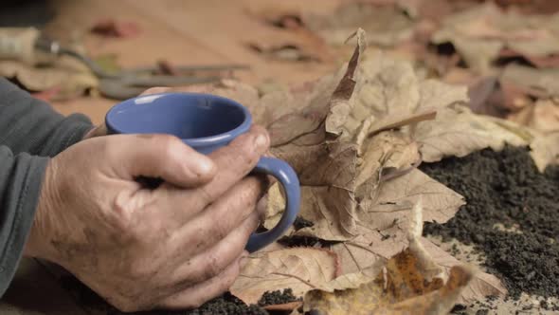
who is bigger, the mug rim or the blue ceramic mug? blue ceramic mug
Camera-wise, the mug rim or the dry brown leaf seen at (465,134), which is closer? mug rim
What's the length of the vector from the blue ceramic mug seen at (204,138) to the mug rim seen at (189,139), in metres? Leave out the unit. 0.01
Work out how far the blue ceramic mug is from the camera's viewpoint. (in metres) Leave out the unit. 0.56
